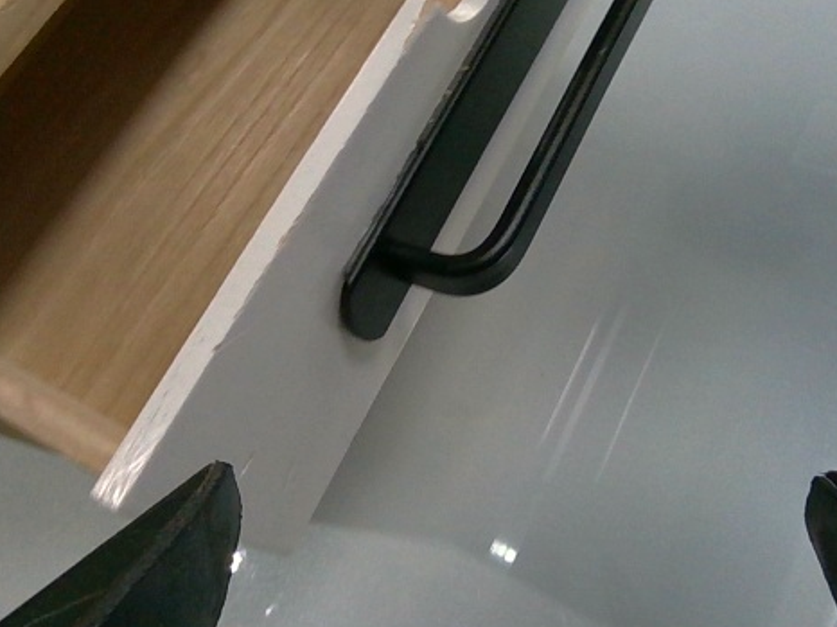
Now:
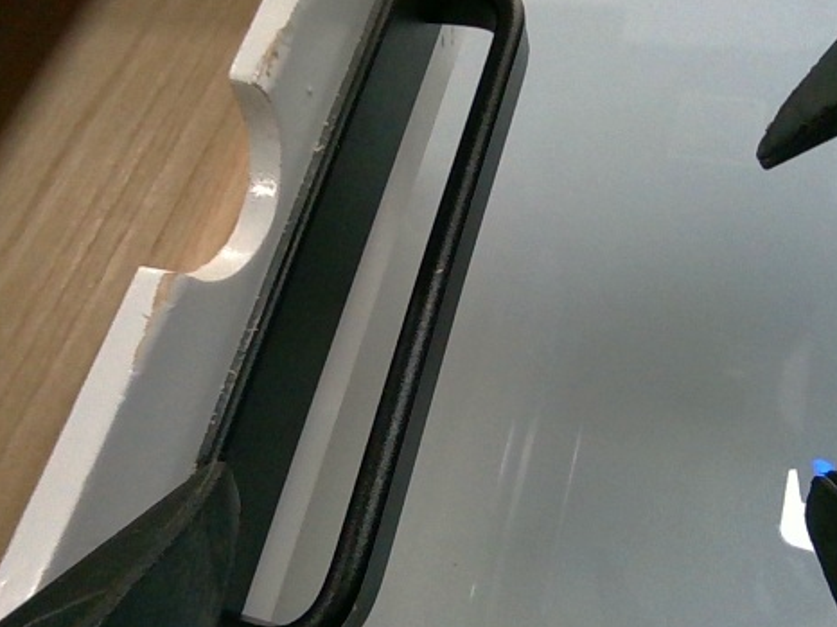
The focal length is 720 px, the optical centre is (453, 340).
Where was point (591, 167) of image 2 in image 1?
[717, 81]
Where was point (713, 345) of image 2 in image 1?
[798, 242]
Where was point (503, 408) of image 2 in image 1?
[602, 268]
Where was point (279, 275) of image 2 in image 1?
[488, 36]
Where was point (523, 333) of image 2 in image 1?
[630, 210]
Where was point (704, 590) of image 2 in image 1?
[749, 433]
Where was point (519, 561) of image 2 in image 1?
[594, 389]
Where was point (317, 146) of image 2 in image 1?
out of view
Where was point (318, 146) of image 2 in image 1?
out of view
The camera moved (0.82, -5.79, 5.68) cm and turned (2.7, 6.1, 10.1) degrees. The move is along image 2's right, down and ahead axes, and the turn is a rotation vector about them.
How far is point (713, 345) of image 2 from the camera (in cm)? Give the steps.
Same point in image 1: (798, 242)
Lens distortion: small
Corrected for the turn = (798, 242) rotated by (-2.7, -6.1, -10.1) degrees = (688, 230)
Parallax in y = 230 - 345 = -115 px
Pixels from centre = 230 - 340 = -110 px
Depth = (focal length * move down - pixels from centre * move ahead) / parallax = (720 * (-5.79) - (-110) * 5.68) / (-115) = (-4168.8 - (-624.8)) / (-115) = -3544 / (-115) = 30.8 cm
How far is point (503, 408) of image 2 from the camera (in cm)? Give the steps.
Same point in image 1: (602, 268)
Lens distortion: small
Corrected for the turn = (602, 268) rotated by (-2.7, -6.1, -10.1) degrees = (512, 285)
Parallax in y = 285 - 408 = -123 px
Pixels from centre = 285 - 340 = -55 px
Depth = (focal length * move down - pixels from centre * move ahead) / parallax = (720 * (-5.79) - (-55) * 5.68) / (-123) = (-4168.8 - (-312.4)) / (-123) = -3856.4 / (-123) = 31.4 cm
